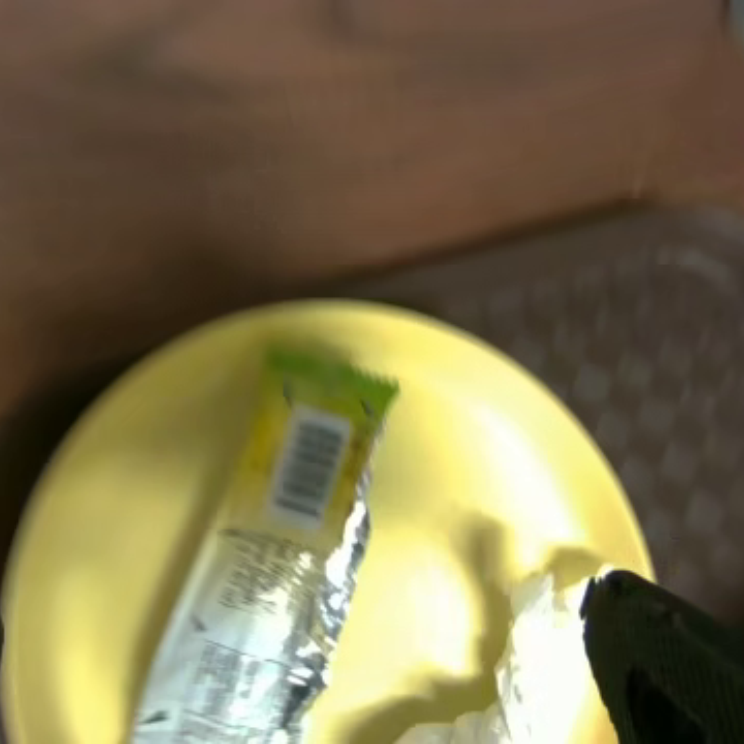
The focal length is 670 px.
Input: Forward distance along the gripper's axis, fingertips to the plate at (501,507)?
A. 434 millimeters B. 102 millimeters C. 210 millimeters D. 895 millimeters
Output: B
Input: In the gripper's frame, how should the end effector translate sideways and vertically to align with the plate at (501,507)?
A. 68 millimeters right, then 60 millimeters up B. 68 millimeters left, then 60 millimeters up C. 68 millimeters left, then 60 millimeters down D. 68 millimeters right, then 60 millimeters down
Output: D
